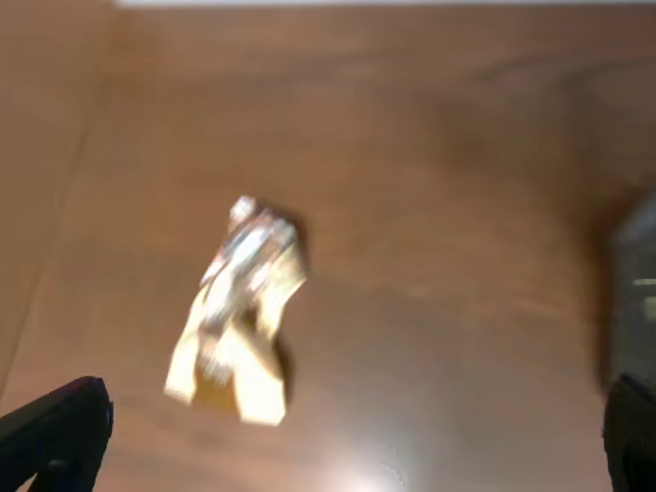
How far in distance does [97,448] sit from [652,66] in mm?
570

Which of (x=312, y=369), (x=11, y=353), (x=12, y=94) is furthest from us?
(x=11, y=353)

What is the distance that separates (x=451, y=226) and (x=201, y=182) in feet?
1.00

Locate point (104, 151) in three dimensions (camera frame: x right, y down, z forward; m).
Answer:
(-0.307, -0.131, 0.601)

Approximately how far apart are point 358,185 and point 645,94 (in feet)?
0.99

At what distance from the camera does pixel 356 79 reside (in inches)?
20.91

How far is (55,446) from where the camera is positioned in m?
0.08

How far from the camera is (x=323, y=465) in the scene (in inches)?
17.65

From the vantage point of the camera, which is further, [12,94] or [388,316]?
[12,94]

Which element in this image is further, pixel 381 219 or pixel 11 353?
pixel 11 353

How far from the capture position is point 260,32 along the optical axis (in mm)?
579

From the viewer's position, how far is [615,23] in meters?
0.47

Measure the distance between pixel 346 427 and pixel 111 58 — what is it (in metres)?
0.59

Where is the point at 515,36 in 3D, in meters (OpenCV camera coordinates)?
(0.209, -0.234, 0.495)

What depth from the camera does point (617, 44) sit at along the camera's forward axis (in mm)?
466

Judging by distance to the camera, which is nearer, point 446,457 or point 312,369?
point 446,457

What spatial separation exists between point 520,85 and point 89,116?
1.847ft

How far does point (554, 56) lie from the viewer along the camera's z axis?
0.48 meters

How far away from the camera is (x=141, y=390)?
0.51m

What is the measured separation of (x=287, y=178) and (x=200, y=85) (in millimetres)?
190

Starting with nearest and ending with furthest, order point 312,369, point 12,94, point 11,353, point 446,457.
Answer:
point 446,457 < point 312,369 < point 12,94 < point 11,353

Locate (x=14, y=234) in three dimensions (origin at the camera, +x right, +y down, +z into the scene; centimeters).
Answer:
(-39.2, -1.5, 54.1)

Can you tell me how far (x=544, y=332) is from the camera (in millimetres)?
426
